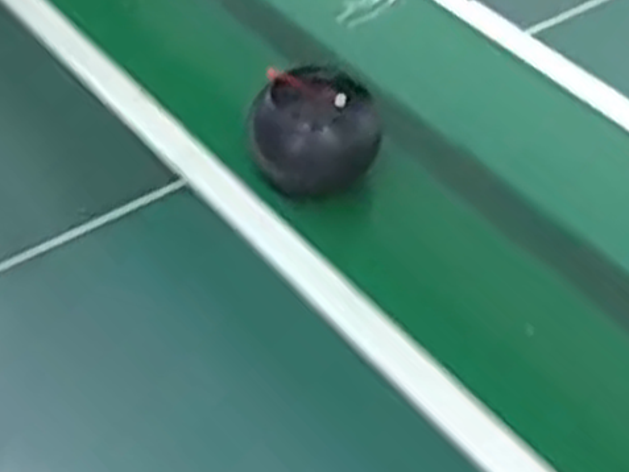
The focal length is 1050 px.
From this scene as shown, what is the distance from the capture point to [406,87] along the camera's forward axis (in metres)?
1.279

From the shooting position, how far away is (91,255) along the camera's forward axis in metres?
0.991

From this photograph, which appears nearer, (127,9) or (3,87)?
(3,87)

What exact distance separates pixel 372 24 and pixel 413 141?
30.3cm

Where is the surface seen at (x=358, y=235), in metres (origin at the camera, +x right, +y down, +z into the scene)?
(0.045, -0.001, 1.076)

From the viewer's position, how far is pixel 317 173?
996 mm

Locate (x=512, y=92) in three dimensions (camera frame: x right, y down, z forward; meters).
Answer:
(0.236, -0.171, 1.249)

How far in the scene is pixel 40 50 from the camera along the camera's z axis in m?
1.085

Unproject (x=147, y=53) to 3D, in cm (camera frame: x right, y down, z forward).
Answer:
(-22.1, -24.1, 138.0)

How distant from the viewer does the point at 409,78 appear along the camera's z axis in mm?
1275

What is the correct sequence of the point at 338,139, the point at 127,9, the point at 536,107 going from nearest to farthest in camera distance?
the point at 338,139 → the point at 536,107 → the point at 127,9

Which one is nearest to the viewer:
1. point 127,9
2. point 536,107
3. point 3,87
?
point 3,87

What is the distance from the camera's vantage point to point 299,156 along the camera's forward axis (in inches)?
38.72

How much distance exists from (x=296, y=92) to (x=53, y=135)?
25.7 cm

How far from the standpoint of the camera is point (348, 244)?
1.093m

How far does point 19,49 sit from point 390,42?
0.444 metres

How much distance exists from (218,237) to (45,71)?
10.10 inches

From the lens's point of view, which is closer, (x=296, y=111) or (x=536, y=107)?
(x=296, y=111)

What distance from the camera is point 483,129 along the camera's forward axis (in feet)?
4.122

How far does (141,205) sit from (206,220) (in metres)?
0.067

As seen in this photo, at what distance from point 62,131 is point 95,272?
17.0 centimetres

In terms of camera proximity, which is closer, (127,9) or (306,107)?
(306,107)

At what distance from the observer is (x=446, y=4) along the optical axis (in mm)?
1280
